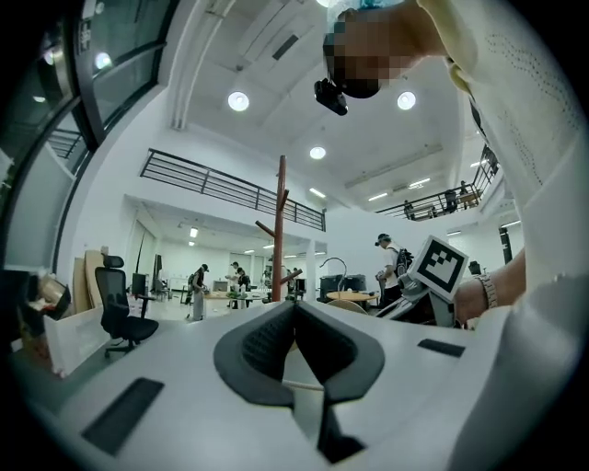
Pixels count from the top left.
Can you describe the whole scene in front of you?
I'm in a bright, open indoor space with white walls, a high ceiling and an upper level with dark railings. A person with a blurred face leans in close at the upper right, and other people are standing further back near desks. A brown post with short branches rises just beyond my dark gripper jaws.
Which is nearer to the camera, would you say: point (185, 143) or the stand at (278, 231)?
the stand at (278, 231)
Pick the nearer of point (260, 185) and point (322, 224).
point (260, 185)
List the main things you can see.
I can see a brown branched post, a black office chair, a black-and-white square marker, several people, desks, railings and ceiling lights.
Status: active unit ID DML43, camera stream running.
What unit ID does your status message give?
DML43
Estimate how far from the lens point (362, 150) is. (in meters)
4.48 meters
